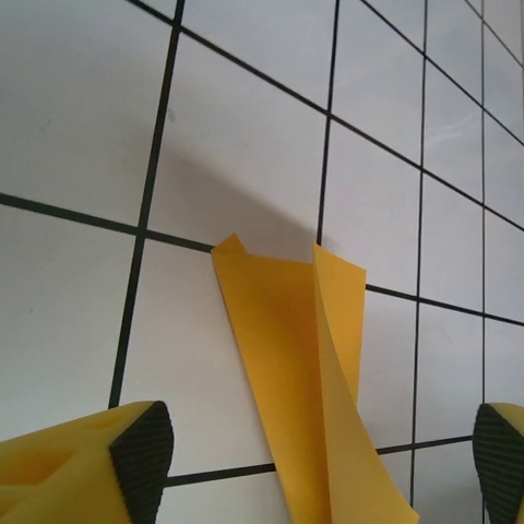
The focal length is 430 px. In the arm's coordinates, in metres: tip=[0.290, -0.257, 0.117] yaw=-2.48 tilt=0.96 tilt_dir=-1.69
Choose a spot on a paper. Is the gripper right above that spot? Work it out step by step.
Paper: pixel (295, 311)
Spot straight below the gripper: (128, 381)
Error right in the image ≈ 0.085 m
Error up in the image ≈ 0.030 m
Image right, in the arm's axes = (cos(yaw), sin(yaw)) = (cos(-2.48), sin(-2.48)) = (-0.789, -0.614)
Image up, in the arm's axes = (-sin(yaw), cos(yaw)) = (0.614, -0.789)
Move = error right × image right + error up × image up = 0.085 × (-0.789, -0.614) + 0.030 × (0.614, -0.789) = (-0.049, -0.076) m
Target = tip + move = (0.290, -0.257) + (-0.049, -0.076) = (0.241, -0.333) m
Distance to move = √((-0.049)² + (-0.076)²) = 0.090 m
Lined up (within 0.02 m)? 0.090 ≥ 0.02, so no
